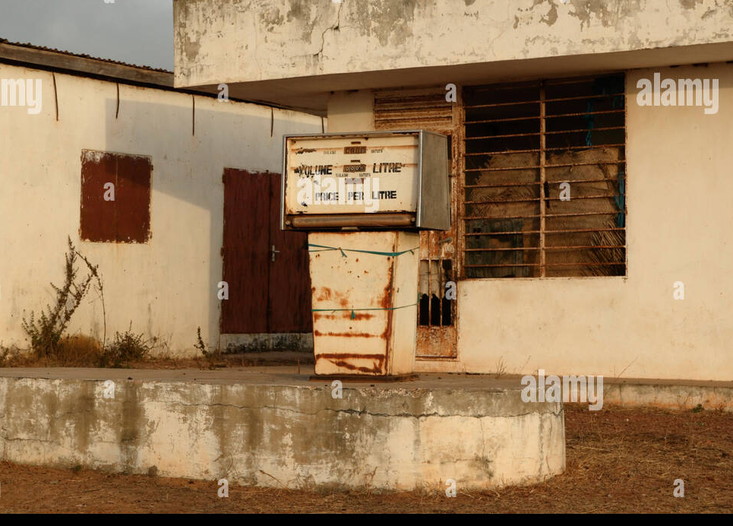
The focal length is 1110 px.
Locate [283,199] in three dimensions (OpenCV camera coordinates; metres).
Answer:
(-0.55, -0.42, 7.33)

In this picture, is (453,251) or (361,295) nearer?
(361,295)

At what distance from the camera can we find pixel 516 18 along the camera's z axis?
9397 millimetres

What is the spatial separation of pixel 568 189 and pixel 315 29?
2724mm

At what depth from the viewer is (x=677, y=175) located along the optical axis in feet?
31.8

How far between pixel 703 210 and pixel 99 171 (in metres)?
7.22

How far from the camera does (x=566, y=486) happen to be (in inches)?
267

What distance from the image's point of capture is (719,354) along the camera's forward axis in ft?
31.2

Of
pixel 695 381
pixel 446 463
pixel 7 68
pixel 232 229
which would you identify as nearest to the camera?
pixel 446 463

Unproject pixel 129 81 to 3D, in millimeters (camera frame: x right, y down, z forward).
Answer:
(-2947, -2252, 13709)

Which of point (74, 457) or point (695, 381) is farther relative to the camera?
point (695, 381)

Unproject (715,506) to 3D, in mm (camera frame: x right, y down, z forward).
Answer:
(1976, 1376, 6396)

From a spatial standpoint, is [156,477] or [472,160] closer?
[156,477]

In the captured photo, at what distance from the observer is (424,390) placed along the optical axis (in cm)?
648

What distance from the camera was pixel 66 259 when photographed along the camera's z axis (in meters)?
13.0

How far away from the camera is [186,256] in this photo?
14.5 metres

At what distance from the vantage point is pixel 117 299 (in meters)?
13.6

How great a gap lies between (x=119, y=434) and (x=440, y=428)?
2.19m

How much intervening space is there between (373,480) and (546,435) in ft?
3.70

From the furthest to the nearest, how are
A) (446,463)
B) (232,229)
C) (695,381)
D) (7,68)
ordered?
(232,229) → (7,68) → (695,381) → (446,463)

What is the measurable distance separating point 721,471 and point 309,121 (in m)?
10.7

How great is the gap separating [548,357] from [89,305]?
5892 mm

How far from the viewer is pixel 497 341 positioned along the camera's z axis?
1018 centimetres
